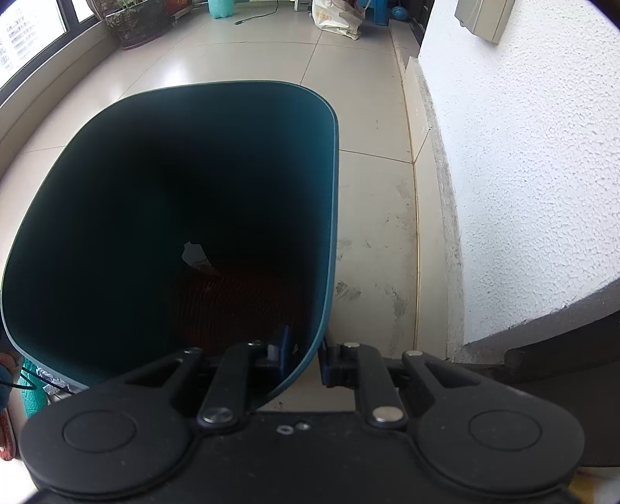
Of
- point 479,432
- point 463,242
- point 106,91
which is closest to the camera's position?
point 479,432

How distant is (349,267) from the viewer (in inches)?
16.29

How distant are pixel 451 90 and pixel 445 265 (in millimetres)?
300

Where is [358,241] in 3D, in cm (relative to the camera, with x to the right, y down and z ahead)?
(8.2, -3.0, 43.5)

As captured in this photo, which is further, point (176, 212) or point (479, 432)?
point (176, 212)

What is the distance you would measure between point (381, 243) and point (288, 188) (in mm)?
250

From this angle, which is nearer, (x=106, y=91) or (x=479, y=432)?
(x=479, y=432)

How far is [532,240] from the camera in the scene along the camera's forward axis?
17.9 centimetres

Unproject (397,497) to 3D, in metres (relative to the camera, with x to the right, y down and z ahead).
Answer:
(0.015, 0.038, 0.033)

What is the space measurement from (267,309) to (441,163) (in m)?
0.33

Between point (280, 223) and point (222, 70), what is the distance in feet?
2.38

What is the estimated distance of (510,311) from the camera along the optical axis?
0.20 meters

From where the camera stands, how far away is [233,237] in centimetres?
29.5

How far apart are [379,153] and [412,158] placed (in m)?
0.07

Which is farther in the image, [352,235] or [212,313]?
[352,235]

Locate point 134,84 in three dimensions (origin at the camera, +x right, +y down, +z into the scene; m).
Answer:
(-0.570, -0.589, 0.699)

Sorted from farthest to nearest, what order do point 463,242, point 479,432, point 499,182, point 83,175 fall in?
point 463,242 > point 499,182 > point 83,175 > point 479,432

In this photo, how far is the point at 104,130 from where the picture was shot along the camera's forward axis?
166mm

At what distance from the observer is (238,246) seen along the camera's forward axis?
306mm

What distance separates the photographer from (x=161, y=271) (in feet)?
0.90

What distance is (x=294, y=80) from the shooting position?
659 millimetres

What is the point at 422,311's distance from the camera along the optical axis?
363mm

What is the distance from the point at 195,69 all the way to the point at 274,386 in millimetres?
958
